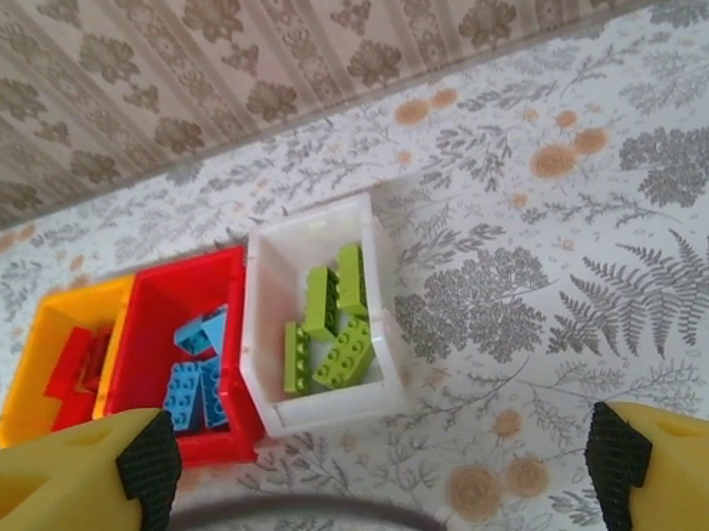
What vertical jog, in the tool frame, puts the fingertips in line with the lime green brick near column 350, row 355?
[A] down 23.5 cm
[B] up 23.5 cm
A
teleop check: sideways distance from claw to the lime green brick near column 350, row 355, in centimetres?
Left 2.0 cm.
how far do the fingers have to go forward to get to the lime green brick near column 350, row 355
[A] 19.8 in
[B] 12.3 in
B
